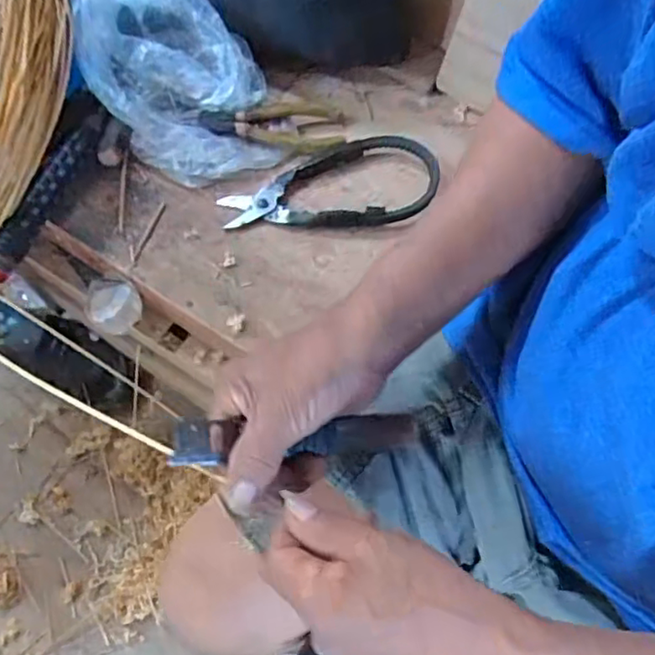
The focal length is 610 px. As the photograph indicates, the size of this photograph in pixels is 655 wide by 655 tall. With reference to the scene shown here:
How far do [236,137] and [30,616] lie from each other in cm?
62.6

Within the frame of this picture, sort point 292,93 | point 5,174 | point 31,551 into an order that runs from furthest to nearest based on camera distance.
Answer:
point 31,551
point 292,93
point 5,174

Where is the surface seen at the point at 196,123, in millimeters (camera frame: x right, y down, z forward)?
(-131, -200, 623)

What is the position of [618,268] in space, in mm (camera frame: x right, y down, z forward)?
(151, -29, 323)

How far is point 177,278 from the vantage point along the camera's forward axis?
23.44 inches

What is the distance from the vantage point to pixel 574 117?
34.3cm

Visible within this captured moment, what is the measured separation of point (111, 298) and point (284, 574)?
421mm

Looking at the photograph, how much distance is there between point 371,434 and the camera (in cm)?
38.1

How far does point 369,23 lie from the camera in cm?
68.2

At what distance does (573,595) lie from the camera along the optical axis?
1.241ft

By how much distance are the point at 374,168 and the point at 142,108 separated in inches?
9.39

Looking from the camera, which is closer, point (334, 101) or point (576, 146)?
point (576, 146)

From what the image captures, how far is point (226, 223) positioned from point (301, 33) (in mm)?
216

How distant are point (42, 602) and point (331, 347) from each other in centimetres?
64.2

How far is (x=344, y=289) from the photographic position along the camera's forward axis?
60.5 centimetres

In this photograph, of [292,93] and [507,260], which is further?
[292,93]

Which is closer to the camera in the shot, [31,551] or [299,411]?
[299,411]

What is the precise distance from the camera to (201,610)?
38.2 centimetres

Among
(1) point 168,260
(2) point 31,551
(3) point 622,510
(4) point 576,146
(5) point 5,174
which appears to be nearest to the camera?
(3) point 622,510

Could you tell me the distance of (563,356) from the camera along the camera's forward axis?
1.125ft

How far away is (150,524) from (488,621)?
1.987 feet

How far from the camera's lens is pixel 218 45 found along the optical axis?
62.7cm

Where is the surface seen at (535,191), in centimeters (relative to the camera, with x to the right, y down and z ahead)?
(11.6, -7.5, 35.3)
